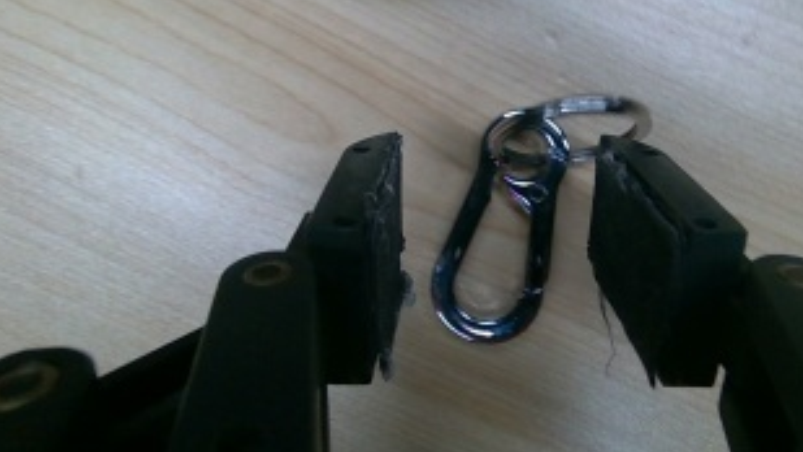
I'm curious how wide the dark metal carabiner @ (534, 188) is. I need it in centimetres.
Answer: 2.0 centimetres
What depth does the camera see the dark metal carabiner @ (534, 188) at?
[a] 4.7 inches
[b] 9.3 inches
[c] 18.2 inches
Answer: a
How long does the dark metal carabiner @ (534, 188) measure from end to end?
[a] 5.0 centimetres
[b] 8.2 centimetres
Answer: a
